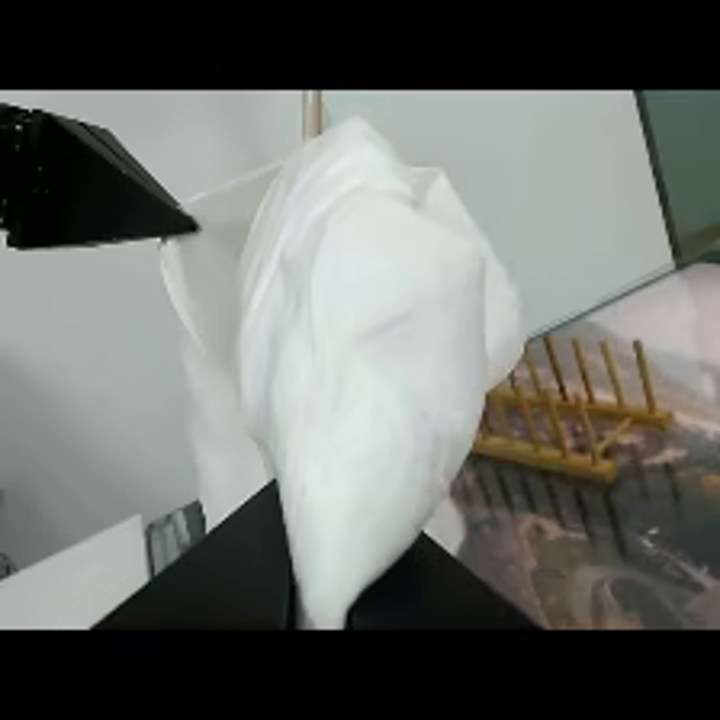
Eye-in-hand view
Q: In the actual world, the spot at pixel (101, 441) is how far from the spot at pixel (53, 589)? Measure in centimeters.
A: 22.0 cm
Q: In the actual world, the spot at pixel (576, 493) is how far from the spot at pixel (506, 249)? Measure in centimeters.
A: 52.8 cm
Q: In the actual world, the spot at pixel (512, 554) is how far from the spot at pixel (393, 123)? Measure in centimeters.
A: 65.5 cm
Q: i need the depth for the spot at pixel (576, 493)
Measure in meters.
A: 0.805 m
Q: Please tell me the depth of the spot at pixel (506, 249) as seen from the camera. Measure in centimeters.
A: 120.0 cm
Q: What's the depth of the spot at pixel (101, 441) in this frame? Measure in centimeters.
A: 109.9 cm
